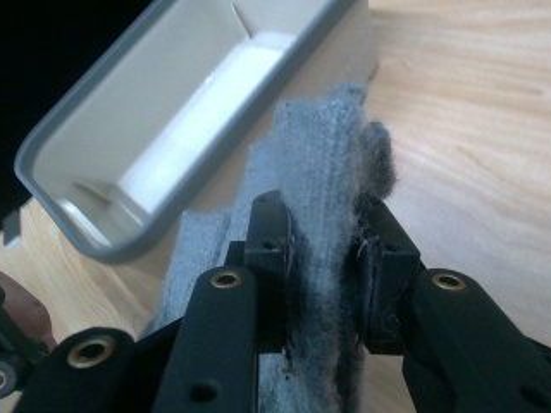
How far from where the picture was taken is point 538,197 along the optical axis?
0.207 m

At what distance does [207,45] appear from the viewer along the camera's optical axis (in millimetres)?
383

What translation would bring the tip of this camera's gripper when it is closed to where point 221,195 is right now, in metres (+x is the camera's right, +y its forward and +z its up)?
(-0.043, 0.116, 0.013)

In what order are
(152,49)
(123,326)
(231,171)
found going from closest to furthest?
(231,171), (123,326), (152,49)

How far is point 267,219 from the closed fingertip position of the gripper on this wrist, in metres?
0.025

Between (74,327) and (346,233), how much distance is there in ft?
0.982

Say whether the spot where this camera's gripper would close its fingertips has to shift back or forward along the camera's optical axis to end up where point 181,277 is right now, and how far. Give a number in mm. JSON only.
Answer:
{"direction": "forward", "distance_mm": 44}

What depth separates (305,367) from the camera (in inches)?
3.45

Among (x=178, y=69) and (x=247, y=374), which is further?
(x=178, y=69)

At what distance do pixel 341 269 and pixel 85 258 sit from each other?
320 mm

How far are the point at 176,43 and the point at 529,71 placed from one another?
0.297 metres

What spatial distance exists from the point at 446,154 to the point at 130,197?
0.273 metres

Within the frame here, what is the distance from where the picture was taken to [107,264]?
206mm

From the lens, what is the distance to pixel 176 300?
151 mm

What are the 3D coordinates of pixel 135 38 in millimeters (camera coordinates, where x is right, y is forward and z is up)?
(-126, 336, 151)

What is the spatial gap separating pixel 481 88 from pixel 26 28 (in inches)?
28.35

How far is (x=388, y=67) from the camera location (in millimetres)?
303

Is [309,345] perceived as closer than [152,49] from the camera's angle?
Yes

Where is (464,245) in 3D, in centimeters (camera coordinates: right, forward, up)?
(10.7, 21.1, -2.2)

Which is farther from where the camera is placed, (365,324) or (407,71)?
(407,71)

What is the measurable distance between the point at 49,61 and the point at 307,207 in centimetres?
77.2

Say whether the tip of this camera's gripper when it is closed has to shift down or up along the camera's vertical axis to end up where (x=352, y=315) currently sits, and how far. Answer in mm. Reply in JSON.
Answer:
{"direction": "down", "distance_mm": 19}

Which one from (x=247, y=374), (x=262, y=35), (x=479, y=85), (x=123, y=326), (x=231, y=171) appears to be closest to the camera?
(x=247, y=374)

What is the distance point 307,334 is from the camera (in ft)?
0.284

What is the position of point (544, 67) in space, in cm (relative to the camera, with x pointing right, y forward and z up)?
(17.9, 24.5, 9.2)

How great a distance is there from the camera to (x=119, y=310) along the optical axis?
29.4cm

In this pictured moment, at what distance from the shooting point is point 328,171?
85 millimetres
